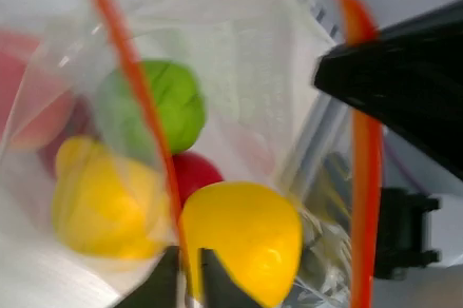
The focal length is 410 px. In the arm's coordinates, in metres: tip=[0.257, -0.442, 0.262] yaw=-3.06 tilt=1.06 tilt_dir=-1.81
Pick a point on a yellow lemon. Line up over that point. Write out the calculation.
Yellow lemon: pixel (110, 205)
Spot straight below the gripper: (110, 252)
Offset right in the picture ≈ -0.004 m
Offset up in the picture ≈ 0.026 m
Picture right, in the arm's axes = (cos(yaw), sin(yaw)) = (cos(-3.06), sin(-3.06)) = (-0.997, -0.082)
Picture up, in the arm's axes = (-sin(yaw), cos(yaw)) = (0.082, -0.997)
Move = offset right × picture right + offset up × picture up = -0.004 × (-0.997, -0.082) + 0.026 × (0.082, -0.997) = (0.006, -0.026) m
Target = tip + move = (0.257, -0.442) + (0.006, -0.026) = (0.263, -0.468) m
Distance to move = √(0.006² + (-0.026)²) = 0.027 m
Lined up before the move (within 0.02 m)? 0.027 ≥ 0.02, so no
